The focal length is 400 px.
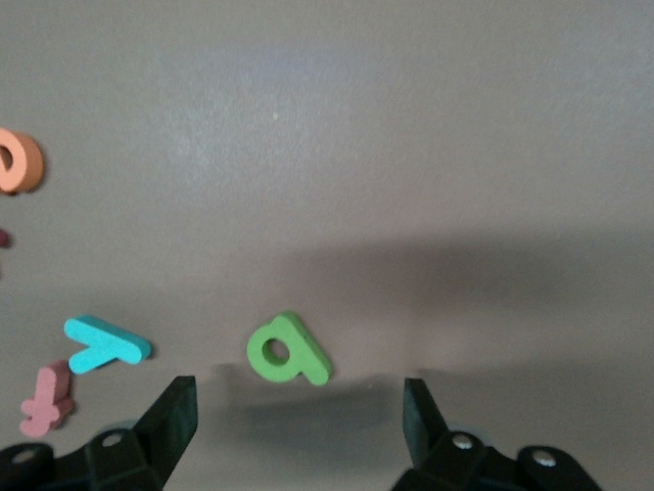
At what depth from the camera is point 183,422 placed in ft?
0.452

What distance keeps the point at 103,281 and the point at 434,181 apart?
143mm

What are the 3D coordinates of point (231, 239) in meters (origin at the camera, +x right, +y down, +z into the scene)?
(-0.040, -0.003, 0.160)

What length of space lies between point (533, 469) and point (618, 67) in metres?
0.136

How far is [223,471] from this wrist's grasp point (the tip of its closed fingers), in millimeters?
54

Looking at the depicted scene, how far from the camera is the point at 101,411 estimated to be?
0.575 feet

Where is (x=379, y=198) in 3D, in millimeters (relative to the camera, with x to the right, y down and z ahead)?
(19, -18, 152)

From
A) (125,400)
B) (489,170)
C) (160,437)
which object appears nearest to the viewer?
(160,437)

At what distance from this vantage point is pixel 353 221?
6.07 inches

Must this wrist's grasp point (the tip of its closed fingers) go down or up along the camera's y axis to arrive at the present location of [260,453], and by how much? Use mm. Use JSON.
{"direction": "down", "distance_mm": 30}

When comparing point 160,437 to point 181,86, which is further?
point 181,86

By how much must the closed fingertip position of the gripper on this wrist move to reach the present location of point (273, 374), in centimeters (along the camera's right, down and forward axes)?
(-1.2, -0.9, -0.7)

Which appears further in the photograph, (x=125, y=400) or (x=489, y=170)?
(x=125, y=400)

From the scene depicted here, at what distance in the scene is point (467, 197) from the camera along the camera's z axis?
5.87 inches

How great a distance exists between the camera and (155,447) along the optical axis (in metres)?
0.116

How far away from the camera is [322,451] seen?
16.8 cm

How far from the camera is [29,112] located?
0.529ft

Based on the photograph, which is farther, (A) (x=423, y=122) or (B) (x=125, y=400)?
(B) (x=125, y=400)

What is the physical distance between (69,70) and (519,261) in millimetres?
193

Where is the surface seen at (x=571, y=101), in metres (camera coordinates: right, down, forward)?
(0.087, -0.052, 0.141)

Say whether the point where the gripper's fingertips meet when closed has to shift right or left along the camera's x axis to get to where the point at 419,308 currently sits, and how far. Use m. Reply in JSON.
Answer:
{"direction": "right", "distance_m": 0.046}

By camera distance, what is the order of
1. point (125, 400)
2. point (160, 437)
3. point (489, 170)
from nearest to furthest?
point (160, 437) < point (489, 170) < point (125, 400)

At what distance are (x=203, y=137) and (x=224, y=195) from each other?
0.079 ft

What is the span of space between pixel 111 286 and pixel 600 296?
19.6 cm

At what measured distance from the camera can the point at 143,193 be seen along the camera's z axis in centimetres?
16.1

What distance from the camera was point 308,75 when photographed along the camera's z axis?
0.489ft
